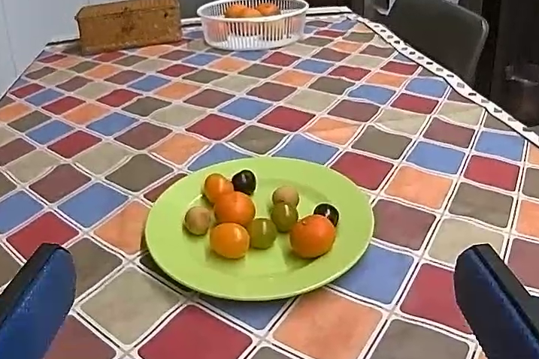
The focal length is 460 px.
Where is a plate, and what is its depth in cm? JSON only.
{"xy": [263, 275], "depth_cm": 38.8}
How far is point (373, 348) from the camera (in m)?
0.312
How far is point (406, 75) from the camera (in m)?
0.827
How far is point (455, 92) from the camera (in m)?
0.745
